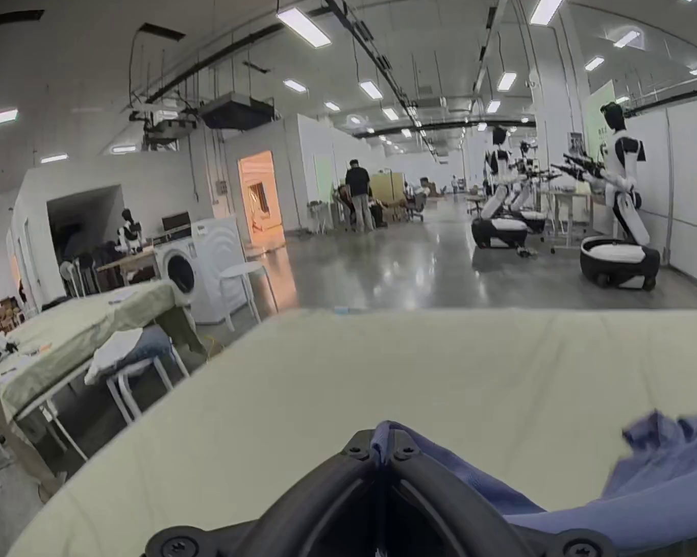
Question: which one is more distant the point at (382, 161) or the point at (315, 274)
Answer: point at (382, 161)

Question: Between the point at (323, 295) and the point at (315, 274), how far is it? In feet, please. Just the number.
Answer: 3

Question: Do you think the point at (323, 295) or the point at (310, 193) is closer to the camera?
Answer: point at (323, 295)

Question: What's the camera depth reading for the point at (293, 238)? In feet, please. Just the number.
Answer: 23

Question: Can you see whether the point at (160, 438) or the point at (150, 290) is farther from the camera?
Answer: point at (150, 290)

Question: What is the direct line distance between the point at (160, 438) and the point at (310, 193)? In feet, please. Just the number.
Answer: 23

